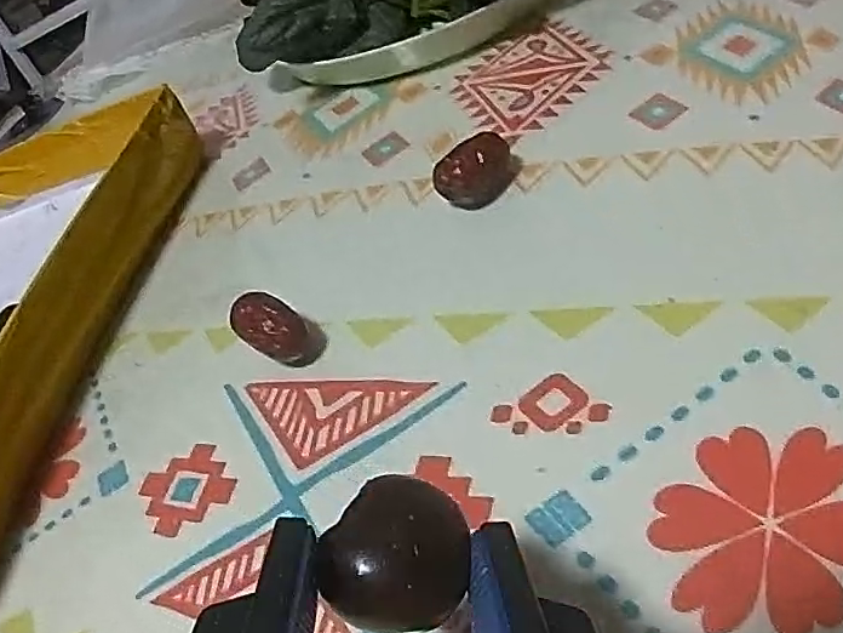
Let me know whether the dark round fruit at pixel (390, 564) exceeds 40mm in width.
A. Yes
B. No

B

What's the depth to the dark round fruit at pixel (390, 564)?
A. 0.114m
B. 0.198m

A

